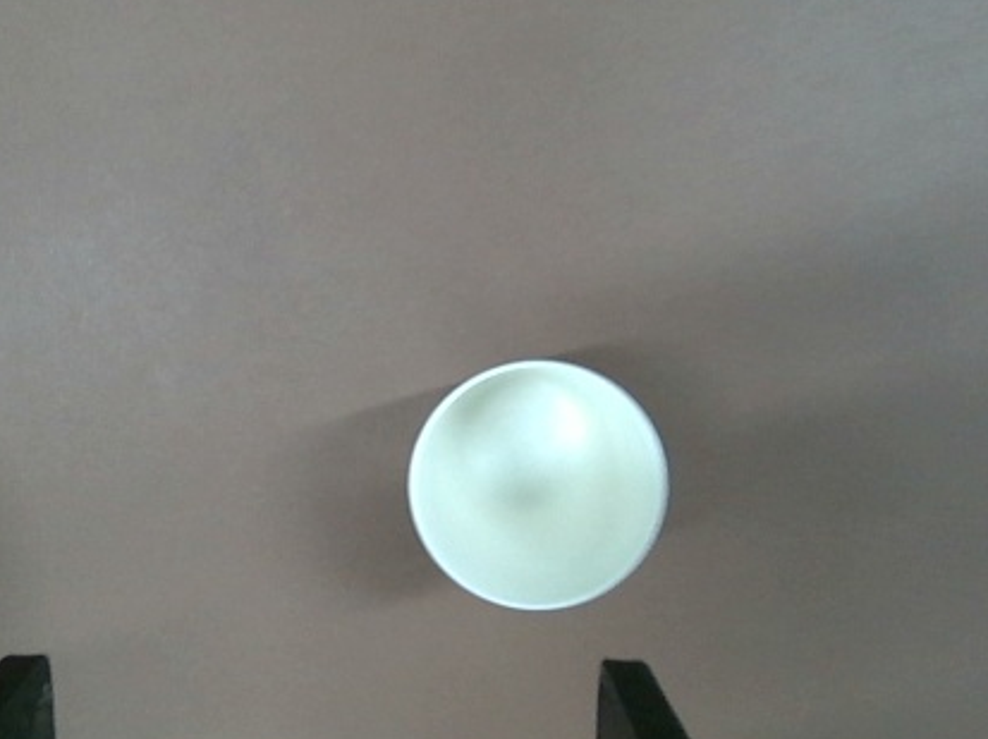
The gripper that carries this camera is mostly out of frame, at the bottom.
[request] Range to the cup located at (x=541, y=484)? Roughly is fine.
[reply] 355 millimetres.
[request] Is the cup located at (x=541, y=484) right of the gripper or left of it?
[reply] Right.
